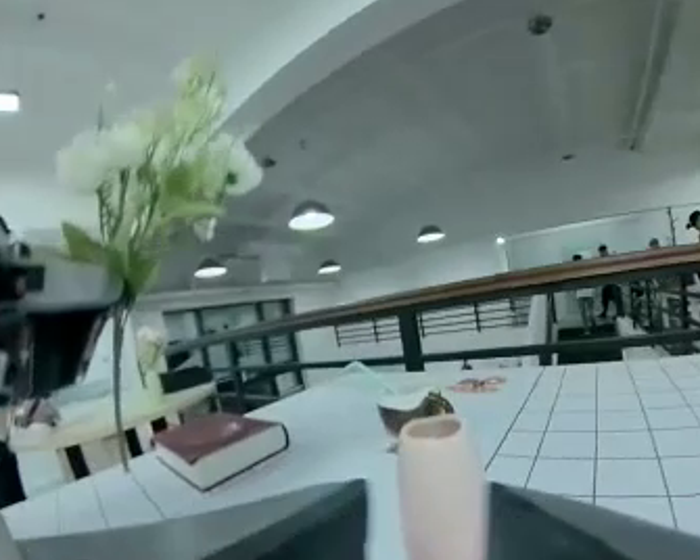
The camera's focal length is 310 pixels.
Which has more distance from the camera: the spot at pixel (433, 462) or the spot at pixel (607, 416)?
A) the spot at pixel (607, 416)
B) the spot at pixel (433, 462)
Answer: A
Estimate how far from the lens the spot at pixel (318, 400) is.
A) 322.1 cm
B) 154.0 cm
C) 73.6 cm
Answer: C
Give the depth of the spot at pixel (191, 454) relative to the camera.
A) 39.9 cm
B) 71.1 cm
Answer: A
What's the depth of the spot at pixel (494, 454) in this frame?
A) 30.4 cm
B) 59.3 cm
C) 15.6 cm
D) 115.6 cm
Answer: A
